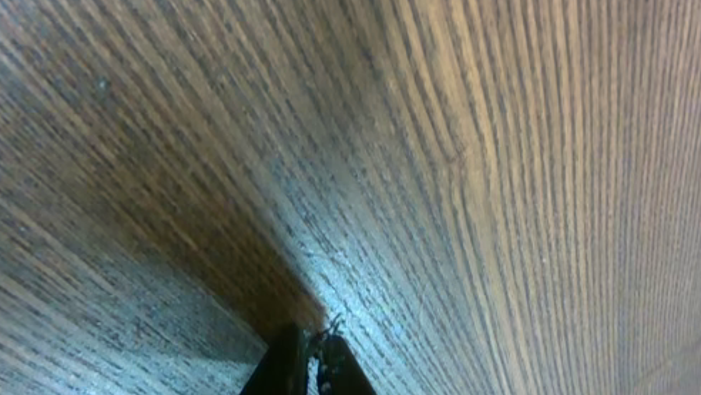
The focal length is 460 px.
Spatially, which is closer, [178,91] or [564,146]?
[178,91]

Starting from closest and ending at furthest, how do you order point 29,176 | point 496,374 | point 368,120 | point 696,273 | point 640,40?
point 29,176 < point 368,120 < point 640,40 < point 496,374 < point 696,273

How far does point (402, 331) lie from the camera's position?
11.3 centimetres

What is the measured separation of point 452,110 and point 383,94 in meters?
0.016

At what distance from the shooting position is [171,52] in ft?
0.198

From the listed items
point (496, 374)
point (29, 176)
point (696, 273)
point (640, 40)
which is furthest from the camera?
point (696, 273)

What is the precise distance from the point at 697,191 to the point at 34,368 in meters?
0.177

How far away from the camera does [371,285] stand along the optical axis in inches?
3.95

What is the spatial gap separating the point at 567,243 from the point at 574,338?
0.157ft

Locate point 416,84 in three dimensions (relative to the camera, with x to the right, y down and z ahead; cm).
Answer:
(1.1, -2.0, 8.1)

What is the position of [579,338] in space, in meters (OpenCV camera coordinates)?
(0.075, 0.047, 0.159)

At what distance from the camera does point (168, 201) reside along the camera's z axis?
70 millimetres

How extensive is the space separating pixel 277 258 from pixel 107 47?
45 millimetres

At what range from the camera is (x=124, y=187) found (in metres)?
0.066

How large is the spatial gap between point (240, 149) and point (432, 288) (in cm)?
6.0

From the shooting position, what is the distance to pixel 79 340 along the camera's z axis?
74mm

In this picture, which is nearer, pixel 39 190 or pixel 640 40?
pixel 39 190

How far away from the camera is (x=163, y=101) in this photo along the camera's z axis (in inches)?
2.47

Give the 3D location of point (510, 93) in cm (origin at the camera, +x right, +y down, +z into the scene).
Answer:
(3.1, -2.0, 9.3)

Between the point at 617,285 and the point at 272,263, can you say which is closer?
the point at 272,263

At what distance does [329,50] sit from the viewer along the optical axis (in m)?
0.071

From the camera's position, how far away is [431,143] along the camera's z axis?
3.51 inches

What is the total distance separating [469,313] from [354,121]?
0.068 metres
